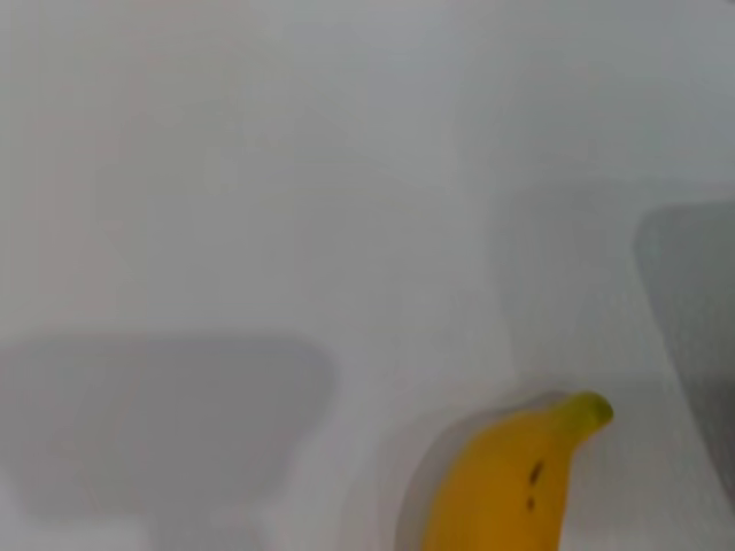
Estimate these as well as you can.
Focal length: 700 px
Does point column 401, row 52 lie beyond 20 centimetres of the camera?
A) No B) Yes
B
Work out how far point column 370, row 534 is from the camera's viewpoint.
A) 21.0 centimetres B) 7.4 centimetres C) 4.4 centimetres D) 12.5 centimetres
A
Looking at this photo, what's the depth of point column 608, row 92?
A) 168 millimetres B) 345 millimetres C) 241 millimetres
B
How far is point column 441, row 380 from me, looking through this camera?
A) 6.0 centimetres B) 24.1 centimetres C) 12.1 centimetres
B
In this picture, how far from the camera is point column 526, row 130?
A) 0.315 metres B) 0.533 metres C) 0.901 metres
A
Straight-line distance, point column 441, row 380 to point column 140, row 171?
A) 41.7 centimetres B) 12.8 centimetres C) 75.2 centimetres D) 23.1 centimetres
B
